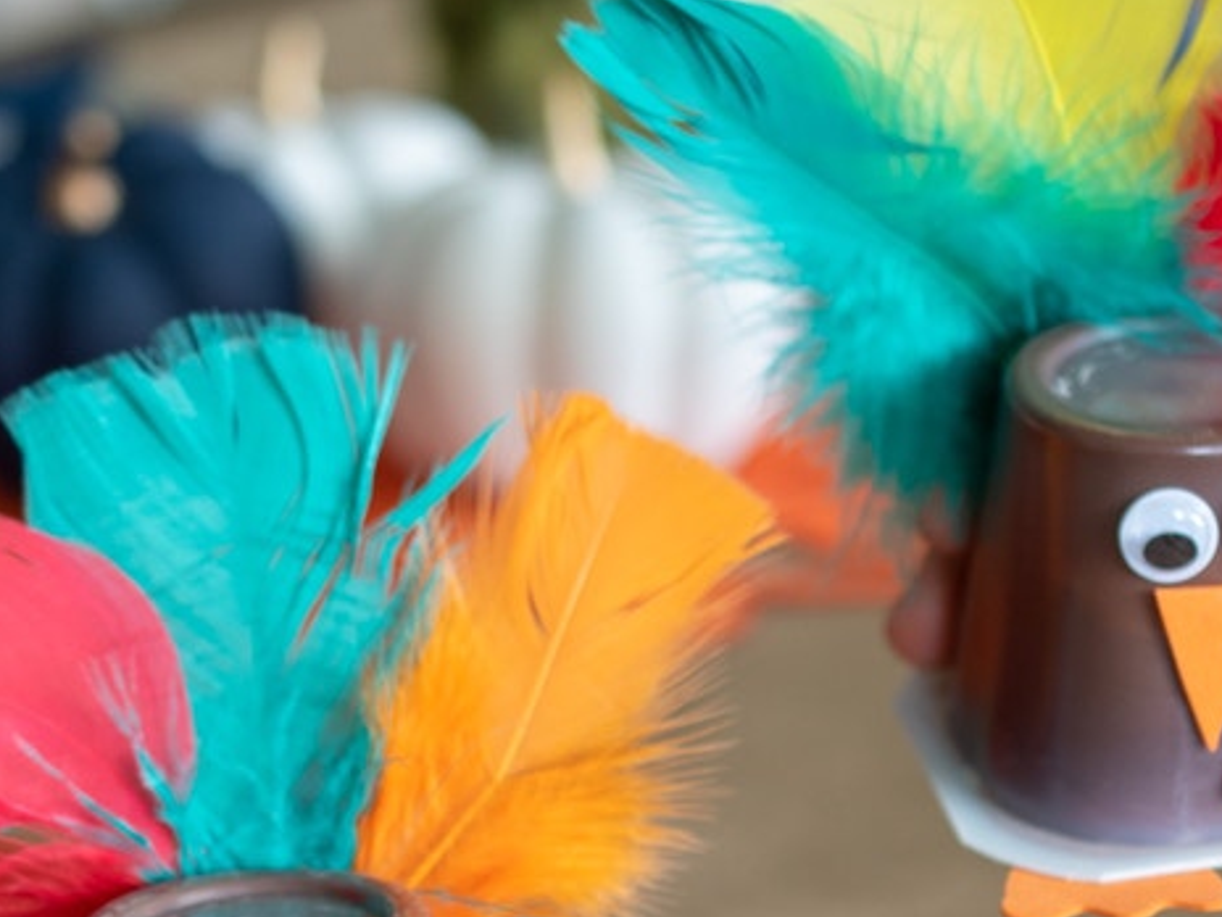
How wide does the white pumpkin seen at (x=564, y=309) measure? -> 8.8 centimeters
